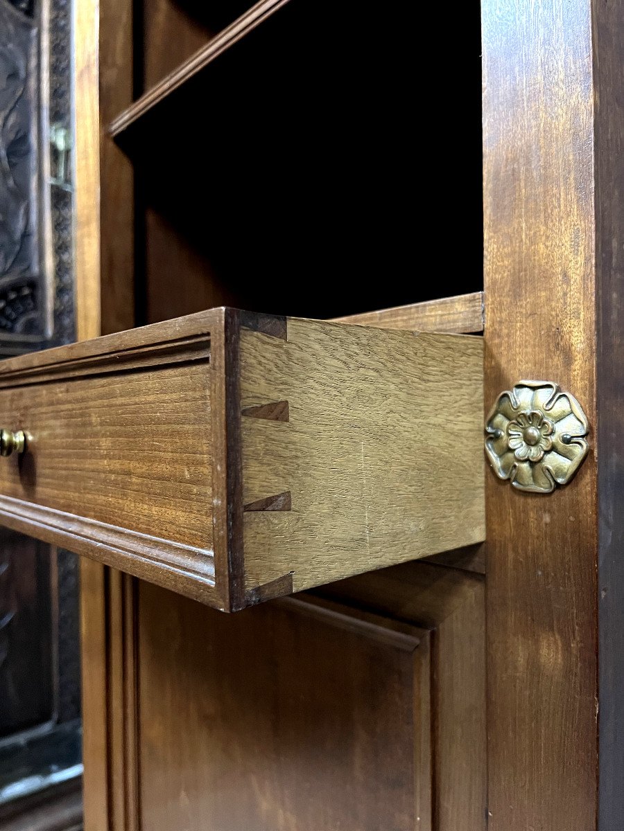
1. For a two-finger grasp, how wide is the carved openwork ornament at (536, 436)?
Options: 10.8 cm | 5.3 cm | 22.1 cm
5.3 cm
